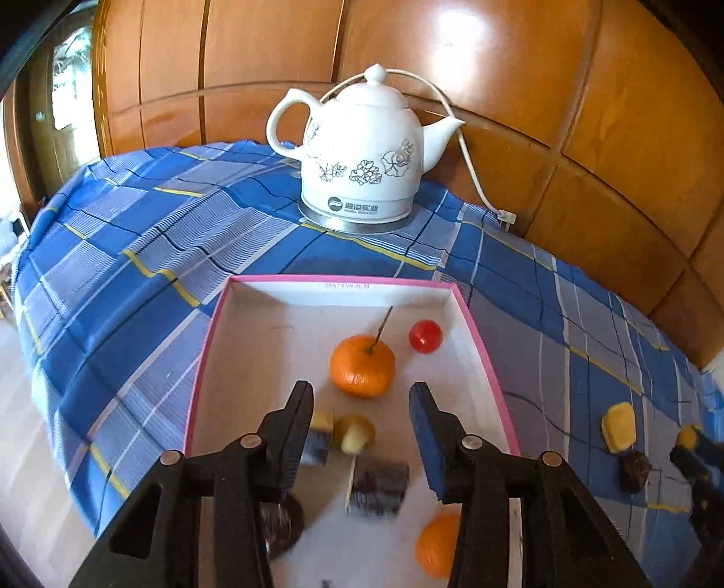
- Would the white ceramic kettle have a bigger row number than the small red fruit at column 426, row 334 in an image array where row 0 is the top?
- no
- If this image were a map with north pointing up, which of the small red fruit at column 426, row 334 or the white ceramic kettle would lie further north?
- the white ceramic kettle
